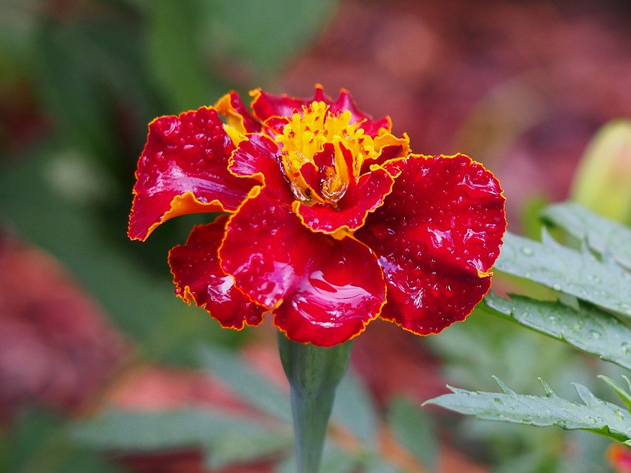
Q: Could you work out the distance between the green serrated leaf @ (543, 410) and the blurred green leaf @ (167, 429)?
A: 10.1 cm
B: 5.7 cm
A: A: 10.1 cm
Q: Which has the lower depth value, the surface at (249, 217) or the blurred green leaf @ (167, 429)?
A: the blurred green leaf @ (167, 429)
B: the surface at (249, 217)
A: B: the surface at (249, 217)
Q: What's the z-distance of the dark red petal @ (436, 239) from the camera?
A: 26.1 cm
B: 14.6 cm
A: B: 14.6 cm
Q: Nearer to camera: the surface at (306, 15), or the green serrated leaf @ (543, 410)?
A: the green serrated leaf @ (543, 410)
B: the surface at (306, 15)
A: A: the green serrated leaf @ (543, 410)
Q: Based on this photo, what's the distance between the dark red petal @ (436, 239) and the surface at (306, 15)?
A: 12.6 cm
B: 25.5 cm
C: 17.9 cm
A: A: 12.6 cm
